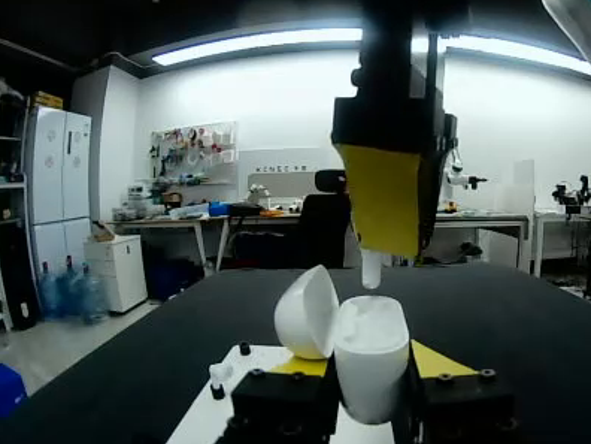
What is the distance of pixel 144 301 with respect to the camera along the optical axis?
108.34 inches

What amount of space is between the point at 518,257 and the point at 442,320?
2.372 meters

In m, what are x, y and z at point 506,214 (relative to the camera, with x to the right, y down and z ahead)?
(1.621, -0.064, 2.048)

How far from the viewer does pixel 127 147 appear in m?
3.473

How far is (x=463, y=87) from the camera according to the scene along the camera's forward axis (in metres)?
2.767

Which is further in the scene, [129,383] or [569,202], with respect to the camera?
[569,202]

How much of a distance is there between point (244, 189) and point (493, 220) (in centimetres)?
239.4

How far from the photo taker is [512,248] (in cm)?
226.7

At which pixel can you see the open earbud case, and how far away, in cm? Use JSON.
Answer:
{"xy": [370, 347], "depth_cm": 8.6}

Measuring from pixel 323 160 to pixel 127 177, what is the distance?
241.5cm

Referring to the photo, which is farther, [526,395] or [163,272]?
[163,272]

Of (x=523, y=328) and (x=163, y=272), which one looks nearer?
(x=523, y=328)

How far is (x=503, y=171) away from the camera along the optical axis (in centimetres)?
270.4

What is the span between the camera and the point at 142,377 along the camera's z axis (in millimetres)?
274

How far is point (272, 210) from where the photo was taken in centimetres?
283.4

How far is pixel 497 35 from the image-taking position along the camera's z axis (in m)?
2.195

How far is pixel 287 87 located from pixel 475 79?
6.674 ft

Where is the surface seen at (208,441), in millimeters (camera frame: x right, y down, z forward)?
(-73, 150, 178)
